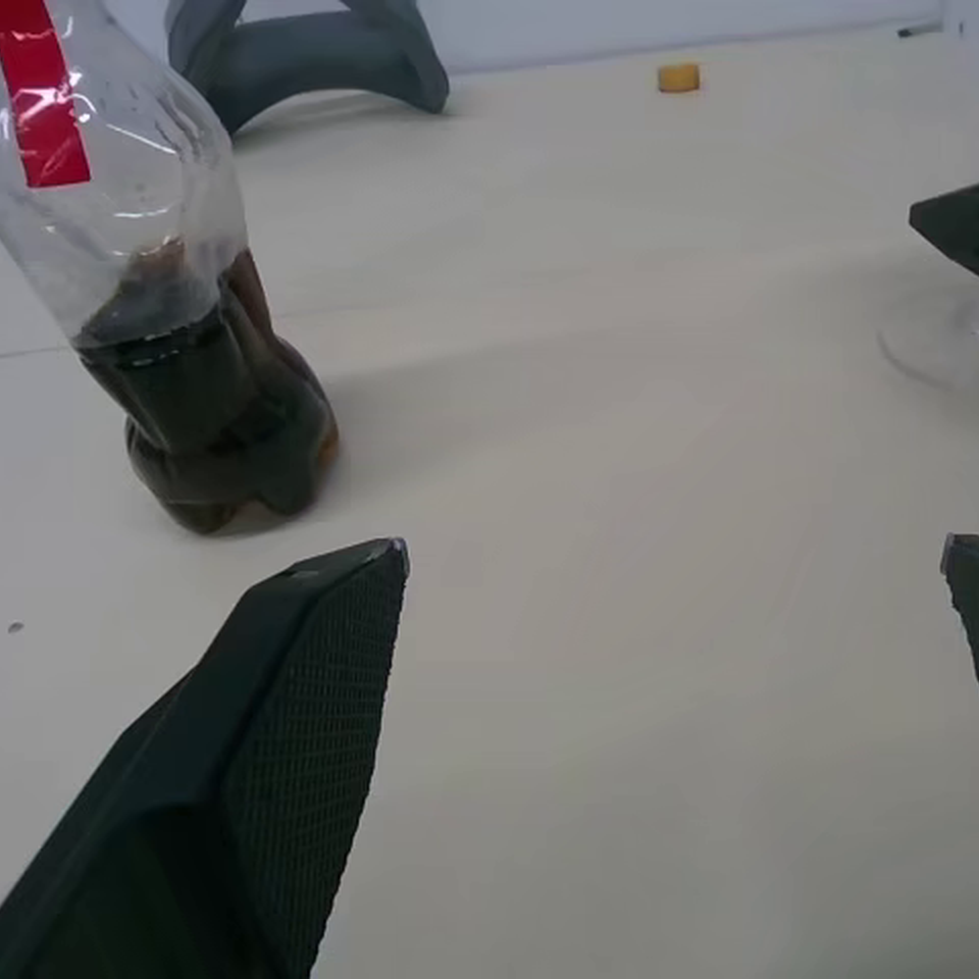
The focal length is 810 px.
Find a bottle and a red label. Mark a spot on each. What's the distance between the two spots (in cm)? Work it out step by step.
Bottle: at (96, 168), depth ≈ 17.0 cm
Red label: at (37, 82), depth ≈ 16.3 cm
Difference in the image plane ≈ 1.7 cm
Depth difference = 17.0 - 16.3 = 0.7 cm
Distance = sqrt(difference in the image plane^2 + depth difference^2) = sqrt(1.7^2 + 0.7^2) = 1.8 cm
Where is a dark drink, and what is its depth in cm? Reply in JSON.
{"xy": [233, 429], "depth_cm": 21.4}
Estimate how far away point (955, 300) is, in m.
0.304
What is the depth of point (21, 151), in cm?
16.4
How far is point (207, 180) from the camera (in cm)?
19.0
